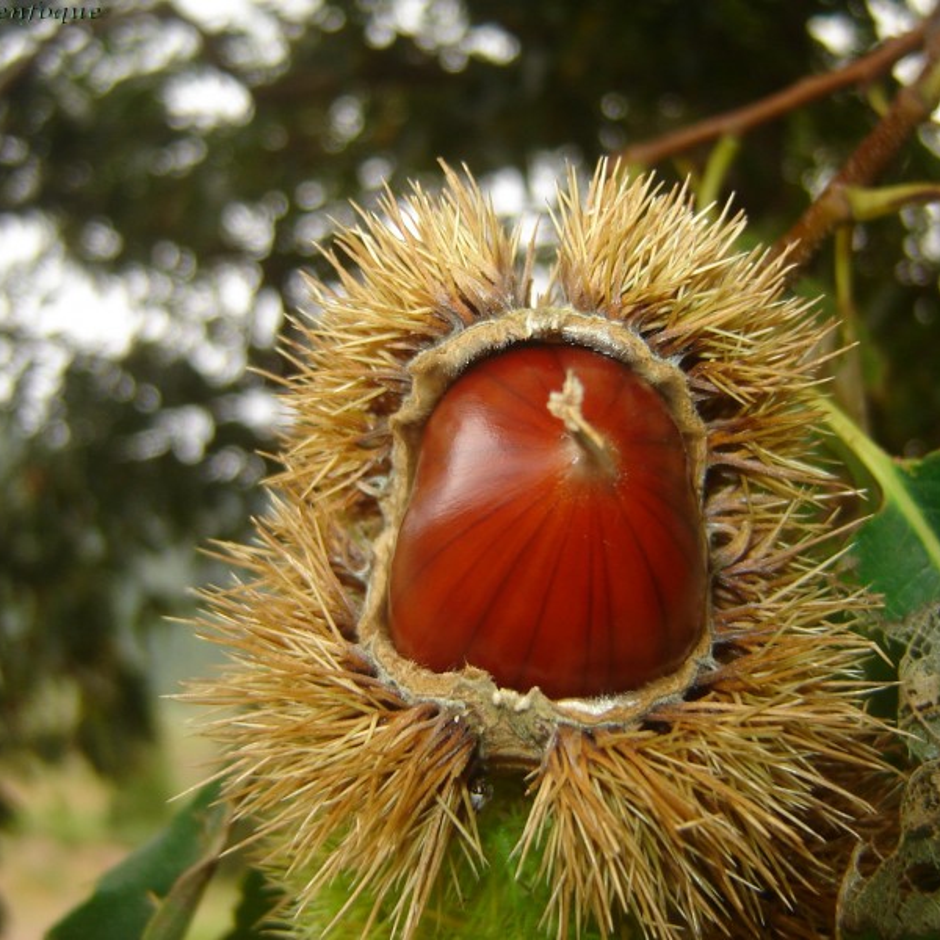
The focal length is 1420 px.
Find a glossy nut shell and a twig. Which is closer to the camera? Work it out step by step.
Glossy nut shell: pixel (550, 530), depth ~ 10.7 cm
Twig: pixel (777, 101), depth ~ 15.0 cm
Comparison: 10.7 < 15.0
Closer to the camera: glossy nut shell
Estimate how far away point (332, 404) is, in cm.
12.1
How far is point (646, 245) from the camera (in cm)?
11.7
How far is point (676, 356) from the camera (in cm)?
11.8
